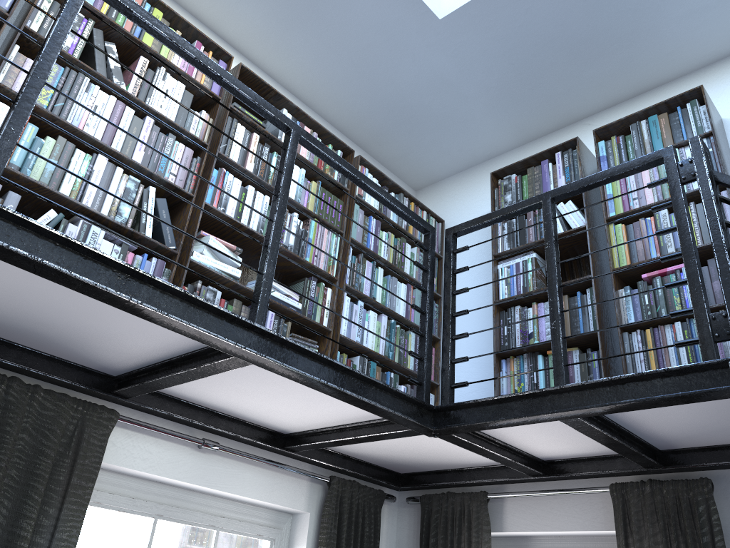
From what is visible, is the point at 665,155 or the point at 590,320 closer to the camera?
the point at 665,155

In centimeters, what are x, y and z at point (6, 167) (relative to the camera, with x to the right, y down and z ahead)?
(-122, -28, 216)

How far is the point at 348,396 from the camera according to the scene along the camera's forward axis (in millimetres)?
2156

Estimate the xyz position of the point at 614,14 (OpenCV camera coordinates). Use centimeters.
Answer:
(127, -119, 321)

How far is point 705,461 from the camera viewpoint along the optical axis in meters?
2.56

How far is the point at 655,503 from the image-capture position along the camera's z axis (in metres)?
2.58

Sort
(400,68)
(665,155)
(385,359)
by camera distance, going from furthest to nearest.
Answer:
1. (400,68)
2. (385,359)
3. (665,155)

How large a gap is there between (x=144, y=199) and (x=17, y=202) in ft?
1.62

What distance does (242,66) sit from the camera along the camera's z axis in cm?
321

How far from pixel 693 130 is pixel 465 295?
1.54m

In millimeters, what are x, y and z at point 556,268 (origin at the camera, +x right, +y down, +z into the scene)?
(727, 76, 2399)

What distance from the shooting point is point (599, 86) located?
363 cm

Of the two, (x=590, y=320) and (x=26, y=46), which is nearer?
(x=26, y=46)

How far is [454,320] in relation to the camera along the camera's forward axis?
8.74ft

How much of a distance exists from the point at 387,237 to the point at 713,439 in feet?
6.42

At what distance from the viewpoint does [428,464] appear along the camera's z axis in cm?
328

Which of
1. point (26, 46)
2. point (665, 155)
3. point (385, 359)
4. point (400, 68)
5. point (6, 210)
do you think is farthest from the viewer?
point (400, 68)

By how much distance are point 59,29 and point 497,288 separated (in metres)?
2.43

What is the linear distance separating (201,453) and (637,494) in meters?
1.85

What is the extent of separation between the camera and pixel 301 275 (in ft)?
10.7

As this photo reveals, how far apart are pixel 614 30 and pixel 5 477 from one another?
3340mm

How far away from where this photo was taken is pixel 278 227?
7.01 feet

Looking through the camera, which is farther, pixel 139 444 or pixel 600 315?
pixel 600 315
